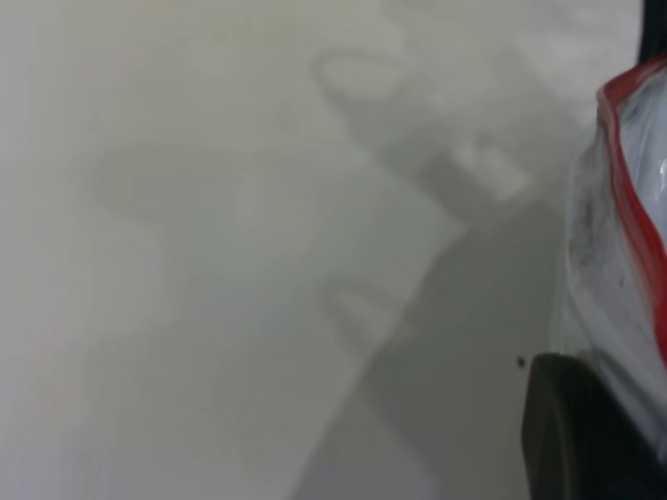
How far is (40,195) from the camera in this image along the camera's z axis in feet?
0.891

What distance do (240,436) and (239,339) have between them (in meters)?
0.039

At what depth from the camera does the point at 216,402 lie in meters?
0.244

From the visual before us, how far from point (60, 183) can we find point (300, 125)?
0.374 ft

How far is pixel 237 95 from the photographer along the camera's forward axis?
319 mm

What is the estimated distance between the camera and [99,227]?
270 mm

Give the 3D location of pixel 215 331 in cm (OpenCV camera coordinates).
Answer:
(-5.1, 3.0, 25.8)

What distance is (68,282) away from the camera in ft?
0.840

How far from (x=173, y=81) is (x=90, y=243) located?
0.316ft

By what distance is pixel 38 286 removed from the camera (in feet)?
0.829

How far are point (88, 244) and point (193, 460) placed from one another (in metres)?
0.100

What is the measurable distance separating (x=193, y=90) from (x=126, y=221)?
0.081 metres

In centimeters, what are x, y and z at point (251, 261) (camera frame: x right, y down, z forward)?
(-3.9, 0.2, 27.7)

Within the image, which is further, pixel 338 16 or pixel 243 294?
pixel 338 16

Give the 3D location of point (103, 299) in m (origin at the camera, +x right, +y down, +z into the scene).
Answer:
(-0.094, 0.017, 0.256)

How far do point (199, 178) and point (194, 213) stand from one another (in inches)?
0.73

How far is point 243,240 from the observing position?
0.923 feet

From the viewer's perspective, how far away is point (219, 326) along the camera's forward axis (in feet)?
0.852

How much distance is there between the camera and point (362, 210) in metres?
0.300
